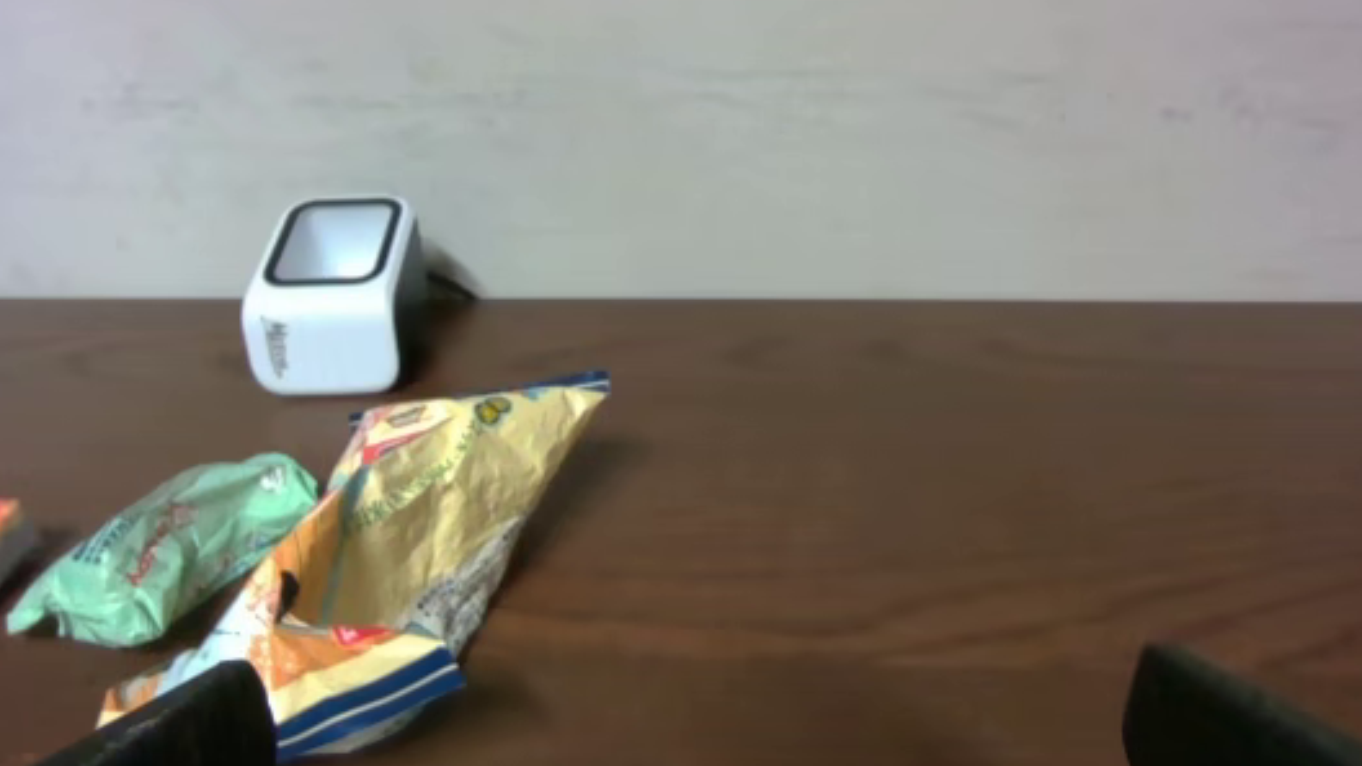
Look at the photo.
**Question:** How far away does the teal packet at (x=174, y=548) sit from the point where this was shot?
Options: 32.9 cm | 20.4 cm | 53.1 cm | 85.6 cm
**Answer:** 32.9 cm

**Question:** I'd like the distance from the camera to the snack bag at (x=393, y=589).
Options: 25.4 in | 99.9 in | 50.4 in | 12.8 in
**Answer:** 12.8 in

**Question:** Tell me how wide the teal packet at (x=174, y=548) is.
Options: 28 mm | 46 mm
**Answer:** 46 mm

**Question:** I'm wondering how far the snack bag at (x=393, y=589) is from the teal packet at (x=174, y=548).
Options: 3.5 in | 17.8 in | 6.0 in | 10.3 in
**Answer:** 3.5 in

